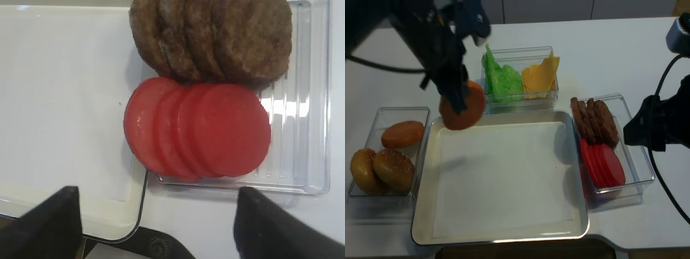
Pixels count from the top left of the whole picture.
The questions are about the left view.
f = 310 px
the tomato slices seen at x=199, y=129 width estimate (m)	0.082
